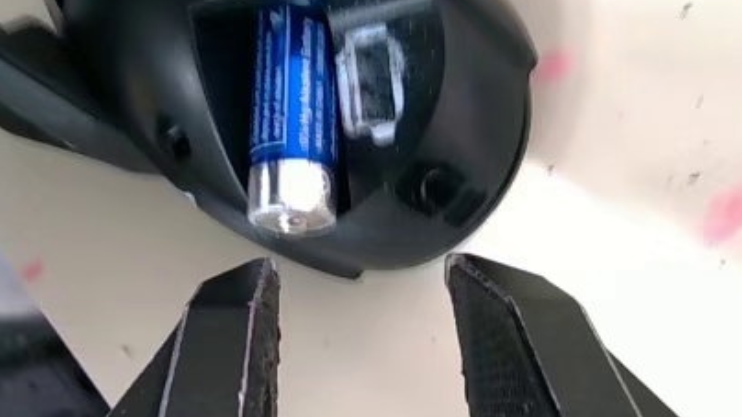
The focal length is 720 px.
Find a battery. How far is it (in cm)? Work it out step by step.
Pixel: (294, 98)
Endpoints: (252, 112), (337, 115)
Size in the image = √((337 - 252)² + (115 - 112)²) = 85 px
Real size ≈ 1.3 cm
Distance = focal length × real size / size in the image = 720 × 1.3 / 85 = 11.0 cm
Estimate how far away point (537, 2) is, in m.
0.121
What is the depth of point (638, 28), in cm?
11.4
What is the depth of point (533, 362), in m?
0.069
